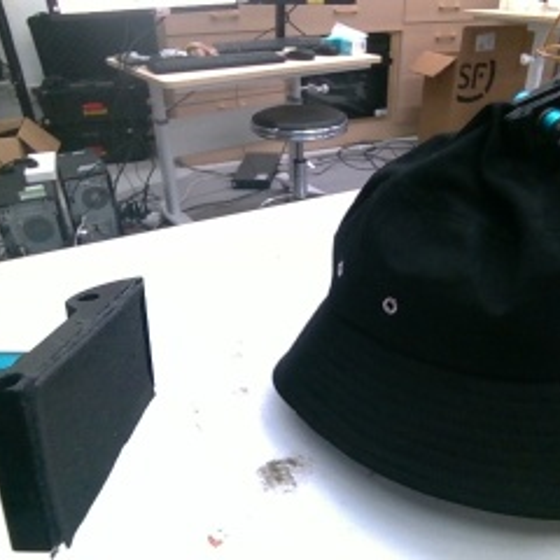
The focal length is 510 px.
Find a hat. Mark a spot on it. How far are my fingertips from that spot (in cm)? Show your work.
Where the fingertips would meet: at (351, 313), depth ~ 11.4 cm
Hat: at (488, 222), depth ~ 27.1 cm
Forward = object depth - fingertip depth = 27.1 - 11.4 = 15.7 cm
Right of the fingertips ~ 8.7 cm
Down from the fingertips ~ -3.8 cm
Straight-line distance = sqrt(forward**2 + right**2 + down**2) = sqrt(15.7**2 + 8.7**2 + (-3.8)**2) = 18.3 cm
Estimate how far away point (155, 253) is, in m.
0.54
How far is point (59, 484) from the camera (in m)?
0.07
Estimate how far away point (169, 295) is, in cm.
46.8
